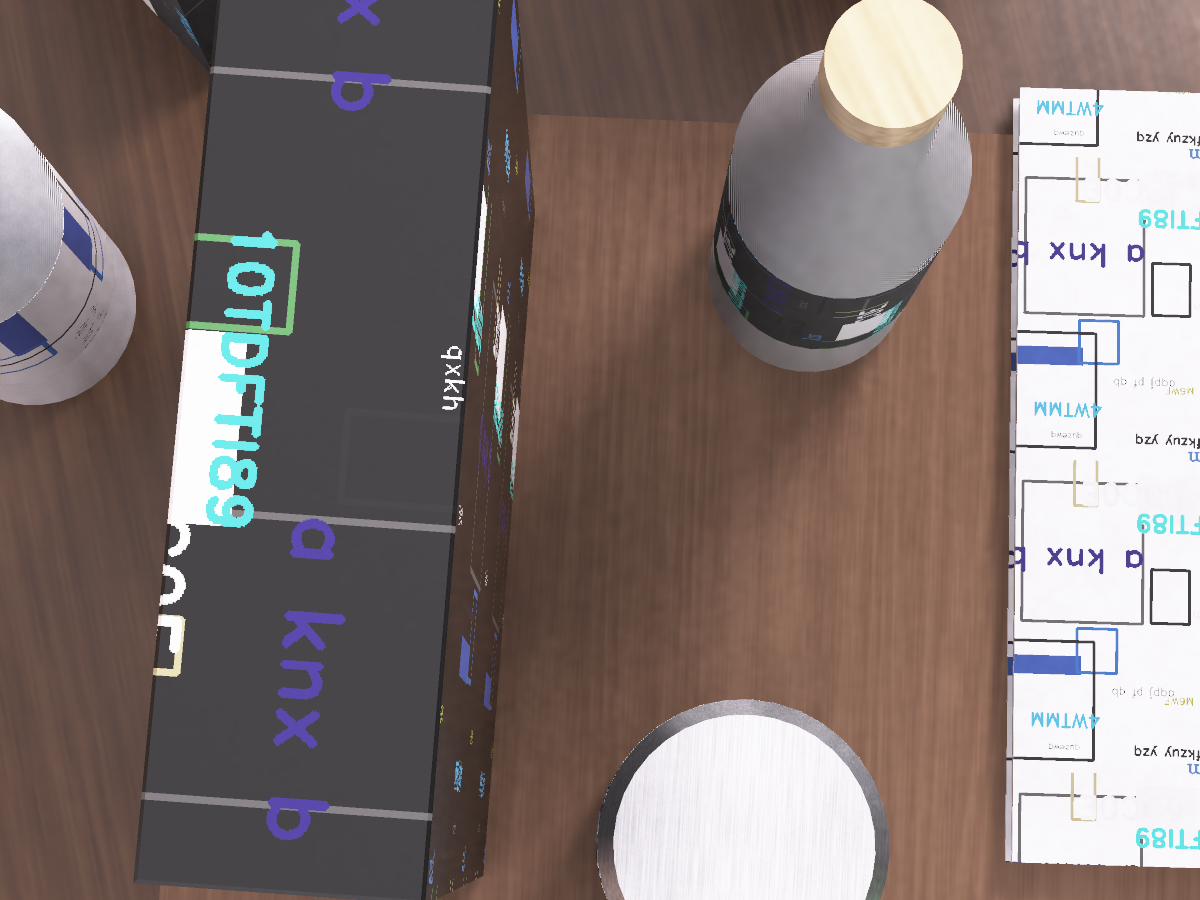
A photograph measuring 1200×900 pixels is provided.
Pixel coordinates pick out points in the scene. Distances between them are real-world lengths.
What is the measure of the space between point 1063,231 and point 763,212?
0.546ft

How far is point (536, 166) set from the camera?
827 mm

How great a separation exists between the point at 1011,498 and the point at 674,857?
0.599 feet

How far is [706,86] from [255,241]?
330mm

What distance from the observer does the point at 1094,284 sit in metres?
0.809

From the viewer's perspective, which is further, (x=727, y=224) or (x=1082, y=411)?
(x=1082, y=411)

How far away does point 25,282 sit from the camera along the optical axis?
2.269 feet

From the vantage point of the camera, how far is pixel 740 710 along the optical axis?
69.7 centimetres

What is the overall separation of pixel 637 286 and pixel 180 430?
319 mm

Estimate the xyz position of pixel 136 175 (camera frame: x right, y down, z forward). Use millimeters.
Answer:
(-140, -83, 828)

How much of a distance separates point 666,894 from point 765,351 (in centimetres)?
18.4

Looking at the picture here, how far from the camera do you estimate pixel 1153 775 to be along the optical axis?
0.790 m

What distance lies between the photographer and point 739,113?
83.1 cm

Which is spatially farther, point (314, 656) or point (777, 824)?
point (777, 824)

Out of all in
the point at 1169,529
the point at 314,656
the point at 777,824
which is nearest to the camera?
the point at 314,656

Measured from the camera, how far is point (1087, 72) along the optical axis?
833 millimetres

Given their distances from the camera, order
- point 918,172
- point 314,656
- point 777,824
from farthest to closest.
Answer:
point 777,824 → point 918,172 → point 314,656

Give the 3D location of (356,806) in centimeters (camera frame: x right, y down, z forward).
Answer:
(-4.5, 6.6, 51.1)

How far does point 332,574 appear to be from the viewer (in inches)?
20.33

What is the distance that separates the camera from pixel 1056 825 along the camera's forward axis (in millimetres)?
788

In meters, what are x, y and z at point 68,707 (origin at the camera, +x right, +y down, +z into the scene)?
(-0.156, 0.075, 0.806)

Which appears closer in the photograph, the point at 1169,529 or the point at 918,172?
the point at 918,172

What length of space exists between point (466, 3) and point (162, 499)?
1.043ft
